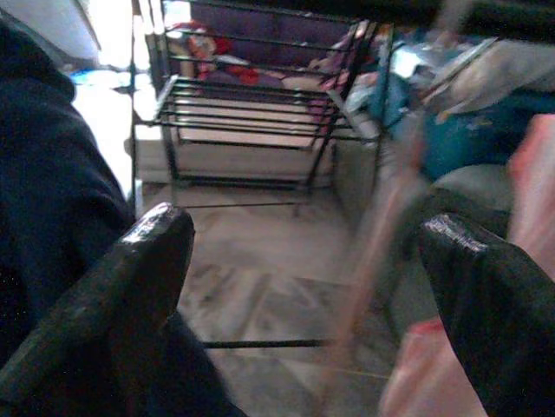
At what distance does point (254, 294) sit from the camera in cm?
103.5

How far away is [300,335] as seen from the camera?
0.946 meters

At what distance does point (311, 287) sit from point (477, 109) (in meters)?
0.650

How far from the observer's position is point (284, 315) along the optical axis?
38.94 inches

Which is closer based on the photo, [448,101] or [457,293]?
[457,293]

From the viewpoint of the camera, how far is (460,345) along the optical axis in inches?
3.18

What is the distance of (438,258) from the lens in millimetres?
89

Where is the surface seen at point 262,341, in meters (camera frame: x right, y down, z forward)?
(-0.039, 0.351, 0.914)

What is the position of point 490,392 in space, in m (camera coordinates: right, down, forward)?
(0.043, 0.037, 0.071)

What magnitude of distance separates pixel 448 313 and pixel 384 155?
967 millimetres

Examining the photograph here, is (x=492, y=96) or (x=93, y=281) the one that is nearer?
(x=93, y=281)

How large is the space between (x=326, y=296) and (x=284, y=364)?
0.256 m

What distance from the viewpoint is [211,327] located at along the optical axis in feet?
3.065

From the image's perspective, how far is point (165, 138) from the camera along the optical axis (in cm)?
122.4

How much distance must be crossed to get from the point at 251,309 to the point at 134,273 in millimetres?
963

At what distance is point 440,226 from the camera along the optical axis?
3.56 inches

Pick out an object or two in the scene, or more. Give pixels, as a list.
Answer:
- blurred pinkish rod [373,253]
